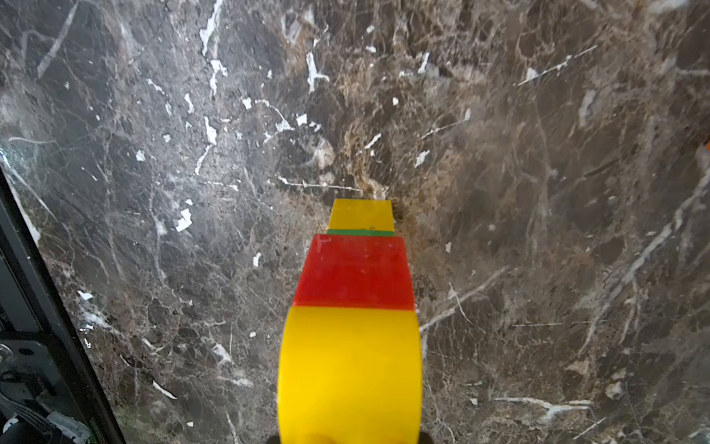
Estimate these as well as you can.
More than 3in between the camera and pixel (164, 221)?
yes
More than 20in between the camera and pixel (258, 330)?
no
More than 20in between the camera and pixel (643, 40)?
no
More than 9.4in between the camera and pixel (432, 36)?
no
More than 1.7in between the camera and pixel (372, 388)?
yes
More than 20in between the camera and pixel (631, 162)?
no
